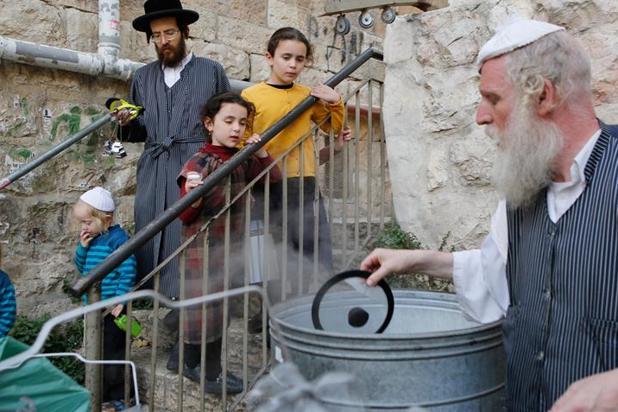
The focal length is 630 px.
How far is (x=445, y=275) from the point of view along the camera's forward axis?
6.58ft

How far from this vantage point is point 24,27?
4.48m

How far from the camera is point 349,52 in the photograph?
6.93 meters

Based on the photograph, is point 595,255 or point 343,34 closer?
point 595,255

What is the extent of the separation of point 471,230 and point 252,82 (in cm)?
317

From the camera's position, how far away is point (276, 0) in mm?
6171

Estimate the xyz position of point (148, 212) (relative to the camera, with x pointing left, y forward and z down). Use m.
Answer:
(0.95, 3.80, 0.04)

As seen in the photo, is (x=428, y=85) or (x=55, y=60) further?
(x=55, y=60)

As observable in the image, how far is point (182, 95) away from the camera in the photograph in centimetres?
388

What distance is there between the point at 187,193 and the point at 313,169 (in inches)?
41.9

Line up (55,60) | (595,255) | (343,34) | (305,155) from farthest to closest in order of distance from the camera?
(343,34)
(55,60)
(305,155)
(595,255)

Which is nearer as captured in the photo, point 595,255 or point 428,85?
point 595,255

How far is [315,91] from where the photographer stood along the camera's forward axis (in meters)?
3.54

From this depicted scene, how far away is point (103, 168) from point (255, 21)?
2.09 meters

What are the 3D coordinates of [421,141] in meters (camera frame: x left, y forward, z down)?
(-0.64, 3.56, -0.36)

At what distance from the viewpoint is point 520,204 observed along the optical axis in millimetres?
1733

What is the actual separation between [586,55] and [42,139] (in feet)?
12.9

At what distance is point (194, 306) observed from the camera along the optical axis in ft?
10.4

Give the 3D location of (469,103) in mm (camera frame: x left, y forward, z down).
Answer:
(-841, 3292, -536)

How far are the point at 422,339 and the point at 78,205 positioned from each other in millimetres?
3034

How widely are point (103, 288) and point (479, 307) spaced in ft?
7.75

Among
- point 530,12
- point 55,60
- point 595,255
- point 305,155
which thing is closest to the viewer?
point 595,255

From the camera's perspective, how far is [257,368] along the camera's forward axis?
347cm
